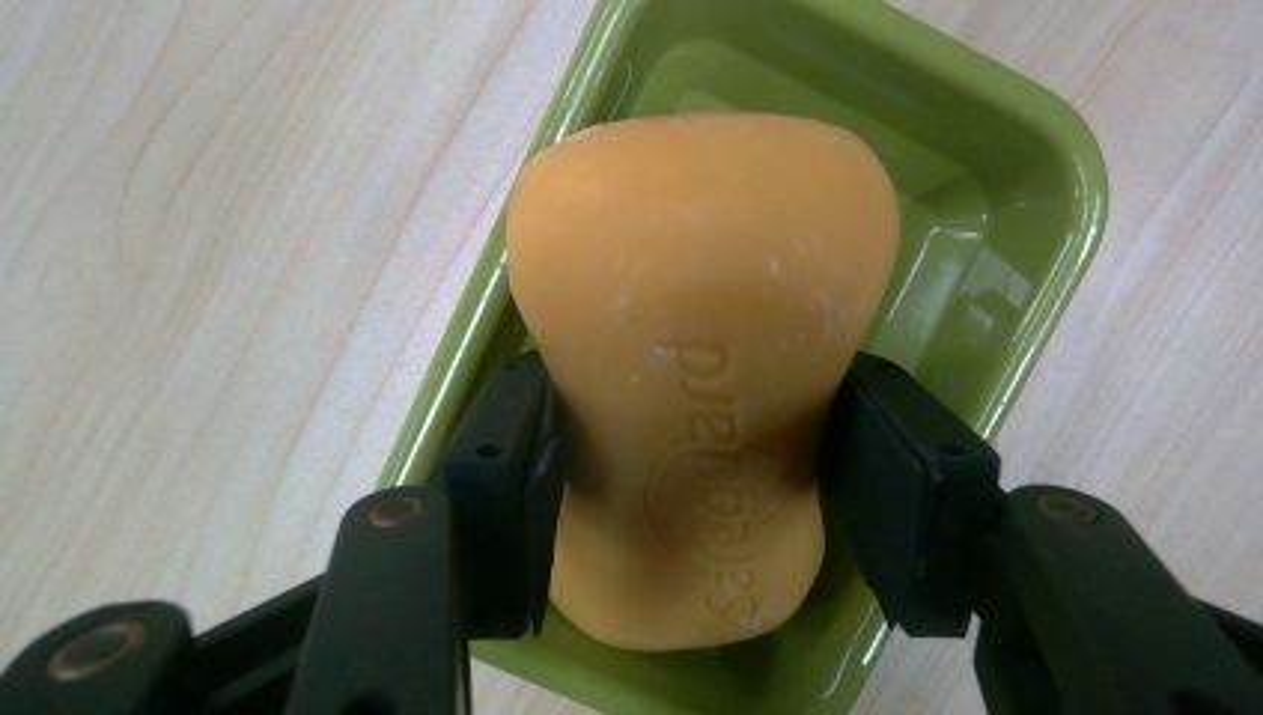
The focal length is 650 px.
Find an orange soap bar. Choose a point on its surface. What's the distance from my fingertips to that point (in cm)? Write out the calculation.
Where the fingertips would meet: at (686, 400), depth ≈ 11.4 cm
Orange soap bar: at (704, 224), depth ≈ 7.2 cm
Forward = object depth - fingertip depth = 7.2 - 11.4 = -4.2 cm
Right of the fingertips ≈ -0.2 cm
Down from the fingertips ≈ -2.2 cm
Total distance = √(forward² + right² + down²) = √((-4.2)² + (-0.2)² + (-2.2)²) = 4.7 cm
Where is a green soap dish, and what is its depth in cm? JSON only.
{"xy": [987, 153], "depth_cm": 11.7}
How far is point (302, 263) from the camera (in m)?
0.14
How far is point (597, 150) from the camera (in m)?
0.07
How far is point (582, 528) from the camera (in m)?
0.09
